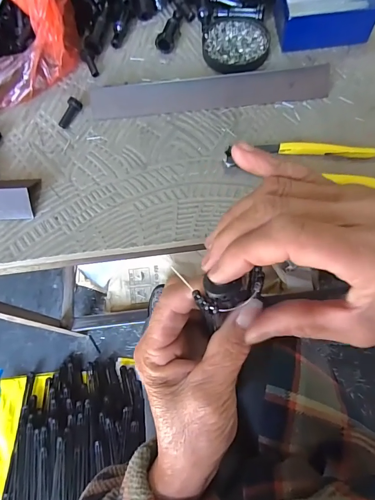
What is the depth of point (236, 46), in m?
0.44
